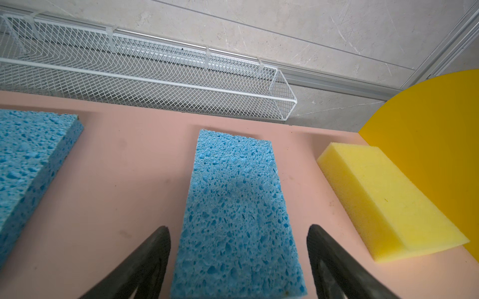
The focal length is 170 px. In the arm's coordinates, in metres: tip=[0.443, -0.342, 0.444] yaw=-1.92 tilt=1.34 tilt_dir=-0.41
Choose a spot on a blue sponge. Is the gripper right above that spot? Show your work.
Blue sponge: at (237, 259)
Going straight down, the gripper lands at: (237, 238)
Gap right in the image: about -0.001 m
Gap up in the image: about -0.009 m
Image right, in the arm's axes = (cos(yaw), sin(yaw)) = (cos(-1.92), sin(-1.92)) = (-0.342, -0.940)
Image up, in the arm's axes = (-sin(yaw), cos(yaw)) = (0.940, -0.342)
Move = gap right * image right + gap up * image up = -0.001 * (-0.342, -0.940) + (-0.009) * (0.940, -0.342) = (-0.008, 0.004) m
Target = tip + move = (0.443, -0.342) + (-0.008, 0.004) = (0.435, -0.338) m
Distance to move = sqrt((-0.008)^2 + 0.004^2) = 0.009 m
Lined up (within 0.02 m)? 0.009 < 0.02, so yes
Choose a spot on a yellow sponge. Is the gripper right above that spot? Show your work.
Yellow sponge: at (401, 225)
Going straight down, the gripper lands at: (237, 238)
Gap right in the image: about 0.125 m
Gap up in the image: about 0.018 m
Image right, in the arm's axes = (cos(yaw), sin(yaw)) = (cos(-1.92), sin(-1.92)) = (-0.342, -0.940)
Image up, in the arm's axes = (-sin(yaw), cos(yaw)) = (0.940, -0.342)
Move = gap right * image right + gap up * image up = 0.125 * (-0.342, -0.940) + 0.018 * (0.940, -0.342) = (-0.026, -0.124) m
Target = tip + move = (0.443, -0.342) + (-0.026, -0.124) = (0.417, -0.466) m
Distance to move = sqrt((-0.026)^2 + (-0.124)^2) = 0.127 m
Lined up (within 0.02 m)? 0.127 >= 0.02, so no
